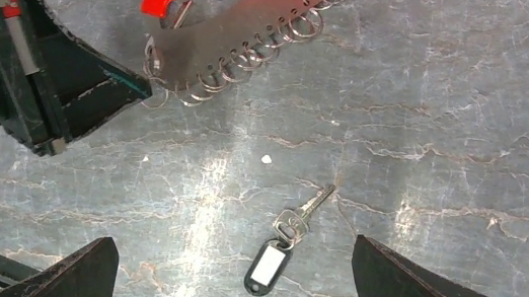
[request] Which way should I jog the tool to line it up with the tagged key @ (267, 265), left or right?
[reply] Right.
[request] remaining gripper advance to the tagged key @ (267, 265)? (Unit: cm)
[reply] 8.6 centimetres.
